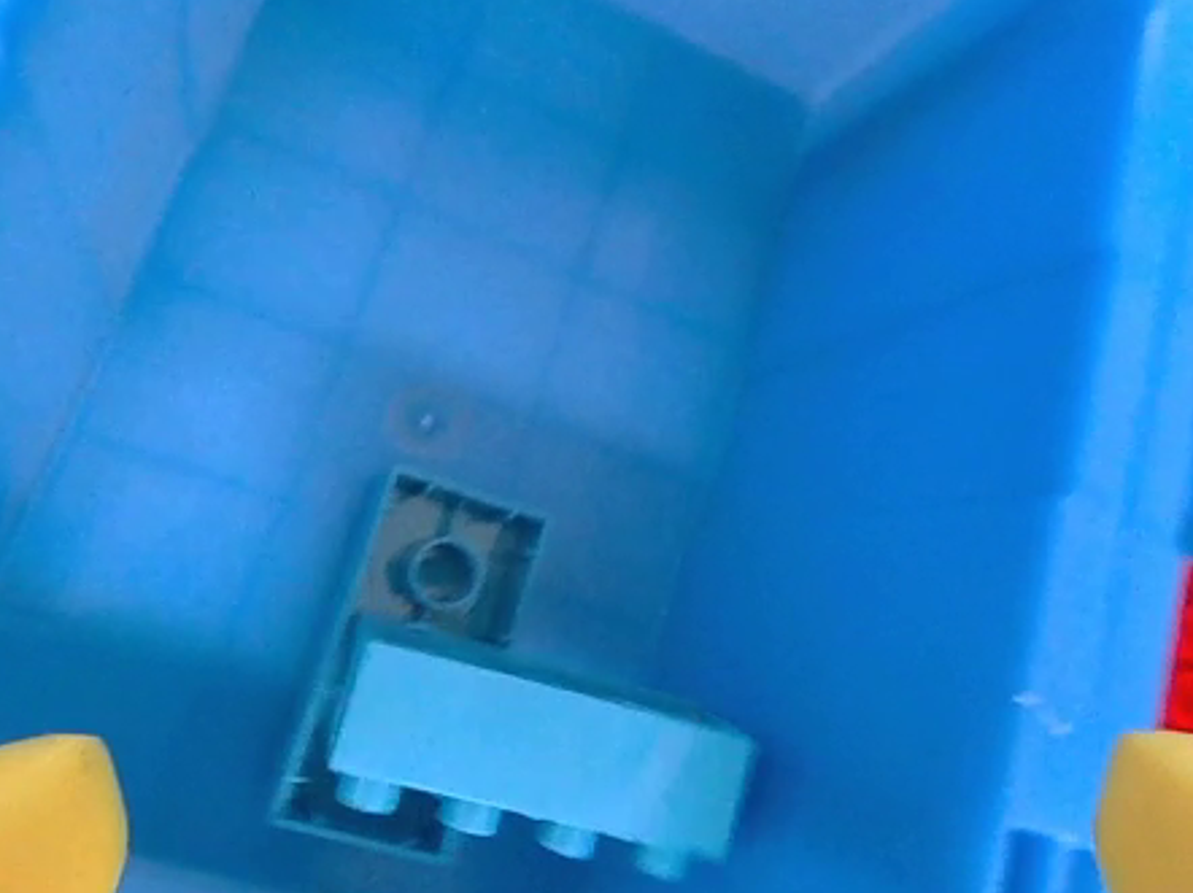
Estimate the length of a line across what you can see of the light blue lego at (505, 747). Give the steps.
Real span ~ 6.5 cm
Endpoints: (345, 703), (738, 811)
Apparent span = sqrt((738 - 345)**2 + (811 - 703)**2) = 408 px
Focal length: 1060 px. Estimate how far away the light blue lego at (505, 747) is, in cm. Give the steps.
Distance = focal length * real span / apparent span = 1060 * 6.5 / 408 = 16.9 cm
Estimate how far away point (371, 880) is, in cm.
20.1
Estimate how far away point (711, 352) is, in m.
0.243
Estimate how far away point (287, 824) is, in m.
0.182
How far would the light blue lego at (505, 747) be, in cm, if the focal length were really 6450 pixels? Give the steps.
Distance = focal length * real span / apparent span = 6450 * 6.5 / 408 = 102.8 cm
